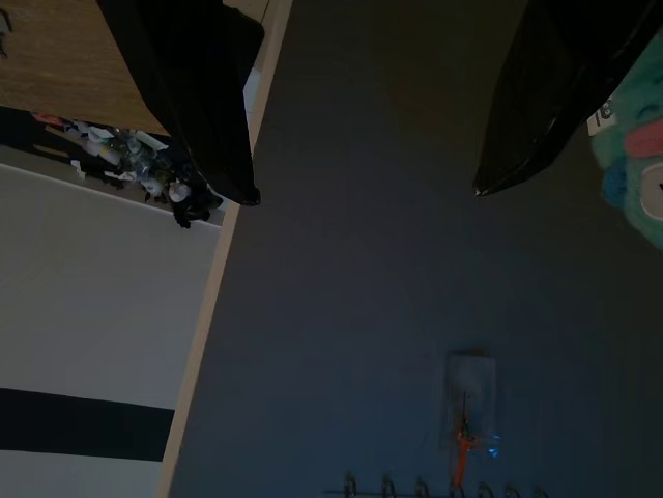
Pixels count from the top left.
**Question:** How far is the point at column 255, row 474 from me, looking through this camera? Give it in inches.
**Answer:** 12.7 in

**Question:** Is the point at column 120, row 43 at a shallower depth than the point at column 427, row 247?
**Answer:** yes

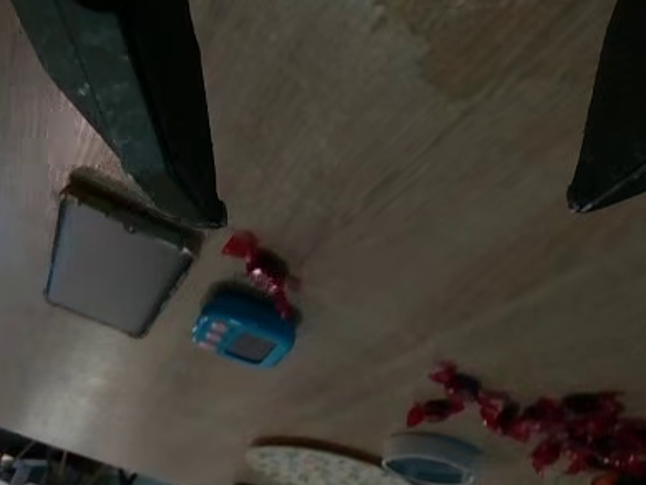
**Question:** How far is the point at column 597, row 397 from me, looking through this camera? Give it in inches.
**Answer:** 15.2 in

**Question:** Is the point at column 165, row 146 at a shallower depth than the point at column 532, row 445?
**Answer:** yes

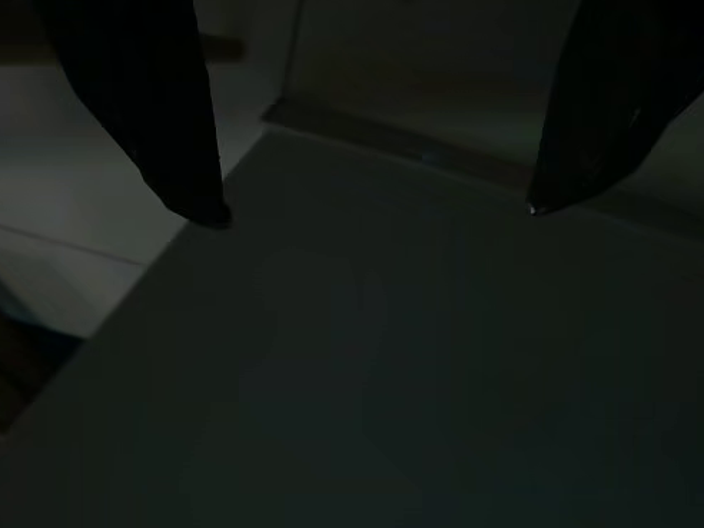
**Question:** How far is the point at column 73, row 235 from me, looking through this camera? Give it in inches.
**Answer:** 33.5 in

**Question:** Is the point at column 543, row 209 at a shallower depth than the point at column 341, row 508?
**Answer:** yes

